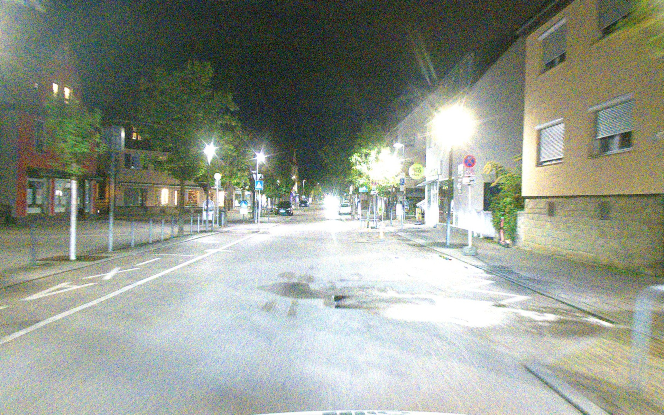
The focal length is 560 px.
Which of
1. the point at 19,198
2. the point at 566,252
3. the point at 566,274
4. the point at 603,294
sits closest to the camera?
the point at 603,294

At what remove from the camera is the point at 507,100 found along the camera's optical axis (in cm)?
2769

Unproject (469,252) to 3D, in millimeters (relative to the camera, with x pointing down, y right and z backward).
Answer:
(1456, 4158, -17648)

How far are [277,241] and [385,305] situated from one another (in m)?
15.8

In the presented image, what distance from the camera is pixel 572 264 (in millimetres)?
14490

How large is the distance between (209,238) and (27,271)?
43.5 feet

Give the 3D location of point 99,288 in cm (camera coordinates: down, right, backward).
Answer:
(147, -435, -1021)

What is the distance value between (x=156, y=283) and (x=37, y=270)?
311cm

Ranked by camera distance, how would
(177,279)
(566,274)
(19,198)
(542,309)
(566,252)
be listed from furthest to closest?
(19,198), (566,252), (566,274), (177,279), (542,309)

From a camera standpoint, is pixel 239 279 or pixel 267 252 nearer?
pixel 239 279

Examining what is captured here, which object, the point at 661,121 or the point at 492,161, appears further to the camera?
the point at 492,161

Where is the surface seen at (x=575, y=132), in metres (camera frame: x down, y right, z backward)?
(-1.99, 6.97, -16.35)

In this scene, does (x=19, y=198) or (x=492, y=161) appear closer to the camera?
(x=492, y=161)

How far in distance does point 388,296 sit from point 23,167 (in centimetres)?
2939

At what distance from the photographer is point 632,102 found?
44.4 ft

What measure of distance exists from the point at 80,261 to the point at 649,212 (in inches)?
539

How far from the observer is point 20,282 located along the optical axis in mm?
10332

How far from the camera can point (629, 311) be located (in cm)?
817

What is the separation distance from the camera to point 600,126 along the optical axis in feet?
49.4

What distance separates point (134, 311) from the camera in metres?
8.14

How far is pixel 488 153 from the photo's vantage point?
90.8 feet

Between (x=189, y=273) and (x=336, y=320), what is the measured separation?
20.1ft

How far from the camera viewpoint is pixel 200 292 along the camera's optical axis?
1004cm
